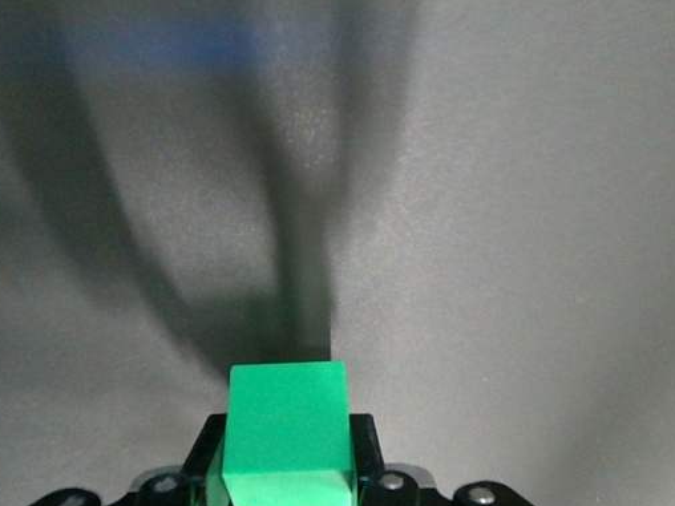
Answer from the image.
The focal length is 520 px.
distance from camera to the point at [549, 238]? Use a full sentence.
Seen from the camera, the point at [549, 238] lies at a depth of 15.6 centimeters.
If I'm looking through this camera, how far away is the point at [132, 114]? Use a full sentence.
The depth at the point at [132, 114] is 11.1 centimeters.
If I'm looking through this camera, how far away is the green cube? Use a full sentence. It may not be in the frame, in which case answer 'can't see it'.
Relative to the camera, the green cube sits at a depth of 13.4 centimeters.
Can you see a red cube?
no
